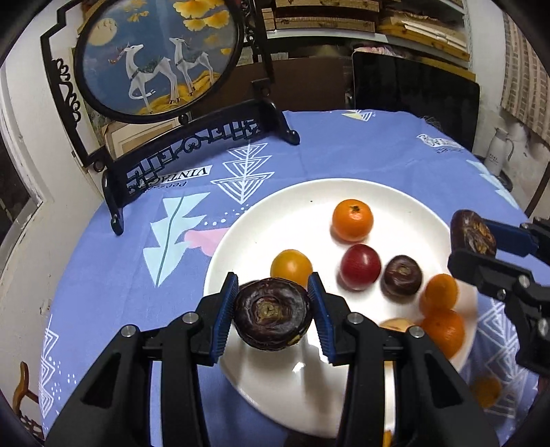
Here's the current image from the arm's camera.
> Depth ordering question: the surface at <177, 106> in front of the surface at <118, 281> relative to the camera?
No
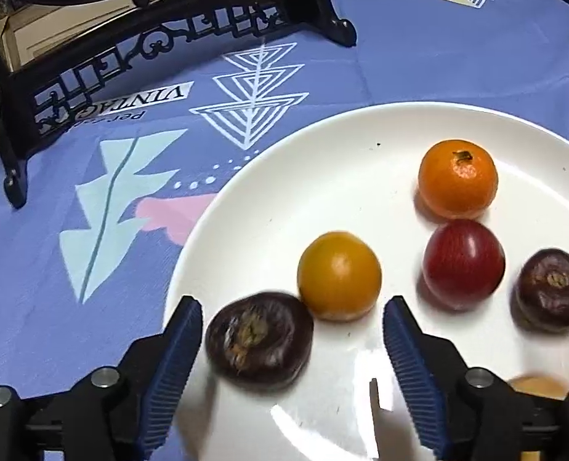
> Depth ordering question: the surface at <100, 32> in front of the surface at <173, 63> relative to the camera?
Yes
